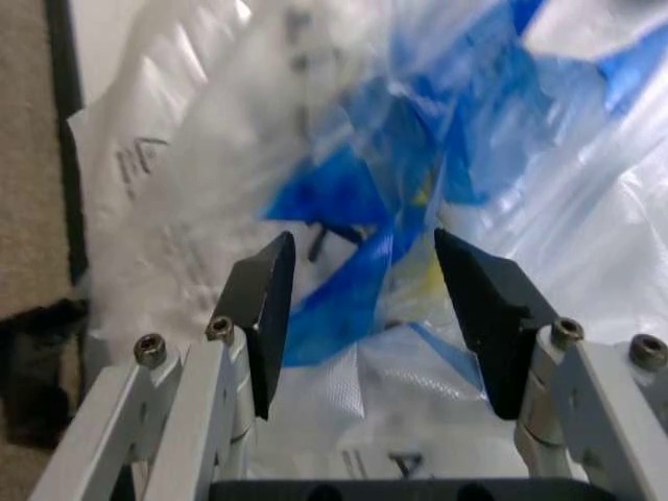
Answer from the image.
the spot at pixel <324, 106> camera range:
195 millimetres
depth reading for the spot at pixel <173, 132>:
222 millimetres
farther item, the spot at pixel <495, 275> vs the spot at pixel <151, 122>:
The spot at pixel <151, 122>
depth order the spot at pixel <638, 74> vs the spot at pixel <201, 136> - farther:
The spot at pixel <201, 136>
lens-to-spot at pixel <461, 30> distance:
166 millimetres
